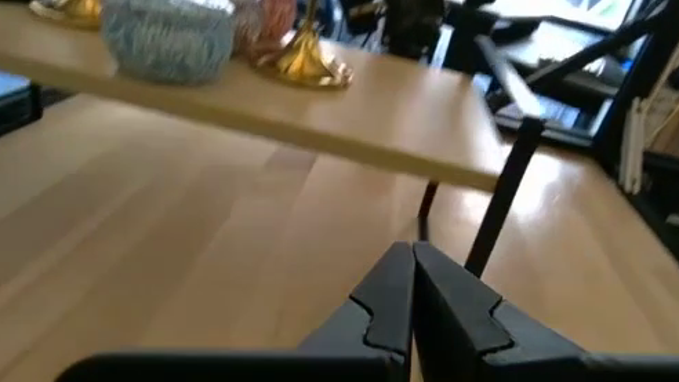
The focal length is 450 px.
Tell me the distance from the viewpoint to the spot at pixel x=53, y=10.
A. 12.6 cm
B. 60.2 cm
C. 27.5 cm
C. 27.5 cm
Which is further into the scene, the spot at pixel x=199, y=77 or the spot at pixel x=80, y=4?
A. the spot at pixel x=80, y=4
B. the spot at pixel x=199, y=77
A. the spot at pixel x=80, y=4
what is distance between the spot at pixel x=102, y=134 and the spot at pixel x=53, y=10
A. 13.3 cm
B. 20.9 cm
B. 20.9 cm
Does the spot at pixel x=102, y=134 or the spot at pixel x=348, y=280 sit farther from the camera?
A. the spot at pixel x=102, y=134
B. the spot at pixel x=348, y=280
A. the spot at pixel x=102, y=134
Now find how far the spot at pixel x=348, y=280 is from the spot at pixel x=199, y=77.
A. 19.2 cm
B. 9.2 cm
A. 19.2 cm
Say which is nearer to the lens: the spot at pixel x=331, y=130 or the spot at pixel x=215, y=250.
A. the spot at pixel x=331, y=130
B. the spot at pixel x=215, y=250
A. the spot at pixel x=331, y=130
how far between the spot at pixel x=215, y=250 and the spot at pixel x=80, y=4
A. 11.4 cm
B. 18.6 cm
B. 18.6 cm
